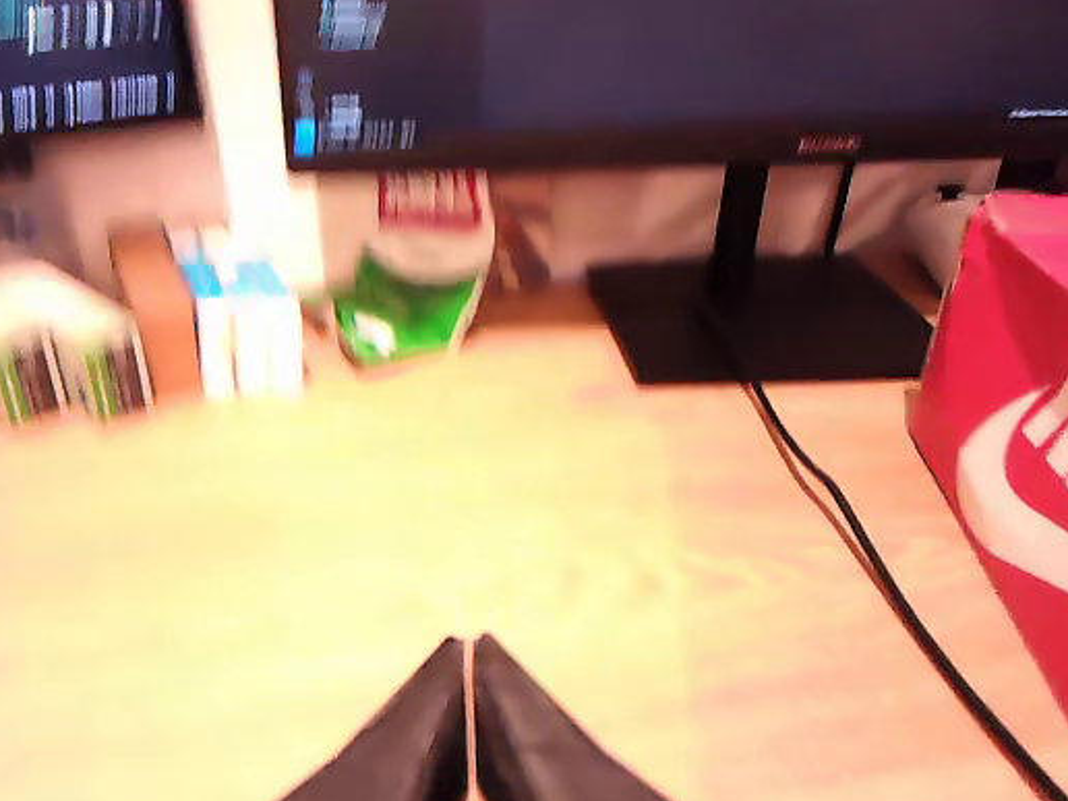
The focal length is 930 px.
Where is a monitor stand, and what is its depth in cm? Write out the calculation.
Pixel: (816, 317)
Edge pixels: (590, 276), (867, 270)
Span in pixels = sqrt((867 - 590)**2 + (276 - 270)**2) = 277 px
Real span ~ 18.1 cm
Depth = focal length * real span / span in pixels = 930 * 18.1 / 277 = 60.8 cm
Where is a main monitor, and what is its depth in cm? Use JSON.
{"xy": [746, 63], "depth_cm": 46.6}
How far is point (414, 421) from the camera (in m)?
0.486
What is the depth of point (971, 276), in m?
0.402
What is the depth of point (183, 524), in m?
0.410
